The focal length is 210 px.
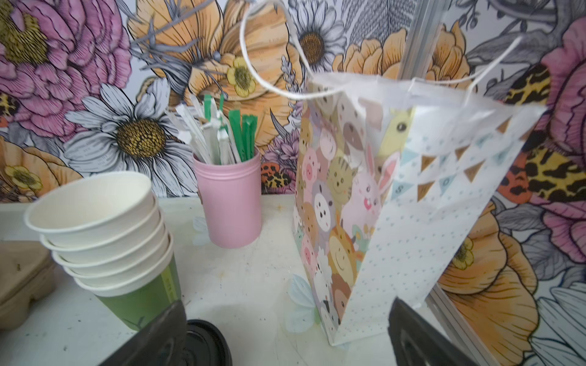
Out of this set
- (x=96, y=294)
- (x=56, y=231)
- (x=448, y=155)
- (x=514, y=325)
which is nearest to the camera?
(x=448, y=155)

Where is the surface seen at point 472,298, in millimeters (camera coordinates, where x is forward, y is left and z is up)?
(327, -296, -156)

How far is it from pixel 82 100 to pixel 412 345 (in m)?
0.594

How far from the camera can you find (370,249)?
0.552 feet

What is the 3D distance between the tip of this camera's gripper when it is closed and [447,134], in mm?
132

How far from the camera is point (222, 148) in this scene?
0.890 ft

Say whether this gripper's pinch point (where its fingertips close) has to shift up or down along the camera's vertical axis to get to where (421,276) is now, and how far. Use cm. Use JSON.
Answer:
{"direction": "down", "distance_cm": 3.0}

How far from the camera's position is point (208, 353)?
19.7cm

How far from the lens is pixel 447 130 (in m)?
0.121

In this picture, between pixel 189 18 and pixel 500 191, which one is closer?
pixel 500 191

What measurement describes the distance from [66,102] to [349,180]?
0.551m

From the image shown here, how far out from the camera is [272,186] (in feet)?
1.796

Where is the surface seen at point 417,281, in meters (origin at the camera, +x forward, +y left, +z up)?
(0.215, -0.136, -0.086)

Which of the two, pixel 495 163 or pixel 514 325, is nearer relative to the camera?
pixel 495 163

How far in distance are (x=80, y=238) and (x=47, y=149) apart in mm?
457

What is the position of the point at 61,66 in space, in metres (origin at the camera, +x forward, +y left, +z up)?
(0.370, 0.407, 0.216)

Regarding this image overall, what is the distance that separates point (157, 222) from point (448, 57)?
507mm

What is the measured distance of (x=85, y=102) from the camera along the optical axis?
402 millimetres

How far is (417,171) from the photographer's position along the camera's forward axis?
13.3 centimetres

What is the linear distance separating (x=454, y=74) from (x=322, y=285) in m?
0.392

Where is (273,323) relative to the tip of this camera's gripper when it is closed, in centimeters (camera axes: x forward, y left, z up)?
(18.3, 1.8, -11.3)

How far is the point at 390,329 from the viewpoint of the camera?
0.091 meters

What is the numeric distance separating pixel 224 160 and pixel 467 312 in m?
0.448

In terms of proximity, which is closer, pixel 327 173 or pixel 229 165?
pixel 327 173

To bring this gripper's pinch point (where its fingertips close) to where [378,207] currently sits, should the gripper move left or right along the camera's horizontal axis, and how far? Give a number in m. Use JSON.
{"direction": "right", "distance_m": 0.067}

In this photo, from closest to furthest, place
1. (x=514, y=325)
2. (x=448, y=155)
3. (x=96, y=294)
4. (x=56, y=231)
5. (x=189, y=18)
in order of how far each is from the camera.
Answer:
(x=448, y=155)
(x=56, y=231)
(x=96, y=294)
(x=514, y=325)
(x=189, y=18)

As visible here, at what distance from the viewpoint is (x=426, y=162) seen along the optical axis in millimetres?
131
